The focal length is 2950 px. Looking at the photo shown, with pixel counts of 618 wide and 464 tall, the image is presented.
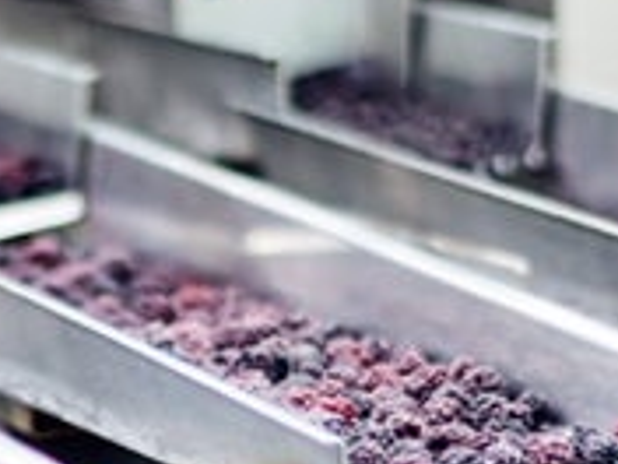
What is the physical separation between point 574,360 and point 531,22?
138cm

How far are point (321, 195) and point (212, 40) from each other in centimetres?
45

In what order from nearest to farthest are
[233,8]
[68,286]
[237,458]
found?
[237,458] < [68,286] < [233,8]

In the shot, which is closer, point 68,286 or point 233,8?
point 68,286

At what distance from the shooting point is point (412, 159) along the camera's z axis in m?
3.95

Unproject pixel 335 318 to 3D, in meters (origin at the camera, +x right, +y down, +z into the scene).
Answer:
(0.03, 0.10, 3.49)

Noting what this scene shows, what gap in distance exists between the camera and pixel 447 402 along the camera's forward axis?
3078mm

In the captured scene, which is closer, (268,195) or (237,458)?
(237,458)

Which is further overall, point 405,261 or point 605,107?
point 605,107

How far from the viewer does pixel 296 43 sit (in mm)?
4582

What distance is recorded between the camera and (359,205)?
4002 mm

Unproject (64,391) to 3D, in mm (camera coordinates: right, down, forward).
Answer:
(-269, 176, 3246)

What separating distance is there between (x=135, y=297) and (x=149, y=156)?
0.30 m

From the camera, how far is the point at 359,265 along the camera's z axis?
3.46 metres

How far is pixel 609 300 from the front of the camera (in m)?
3.62

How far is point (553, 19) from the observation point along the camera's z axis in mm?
4457

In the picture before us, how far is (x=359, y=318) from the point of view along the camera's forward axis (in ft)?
11.4

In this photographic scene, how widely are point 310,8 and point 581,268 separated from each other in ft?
3.44

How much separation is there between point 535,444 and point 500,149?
134 centimetres

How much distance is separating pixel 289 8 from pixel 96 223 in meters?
0.79

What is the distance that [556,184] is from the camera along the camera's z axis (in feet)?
14.0

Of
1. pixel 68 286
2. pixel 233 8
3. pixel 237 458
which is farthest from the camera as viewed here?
pixel 233 8

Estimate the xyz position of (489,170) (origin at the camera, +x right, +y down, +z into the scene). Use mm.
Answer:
(252, -86, 4166)
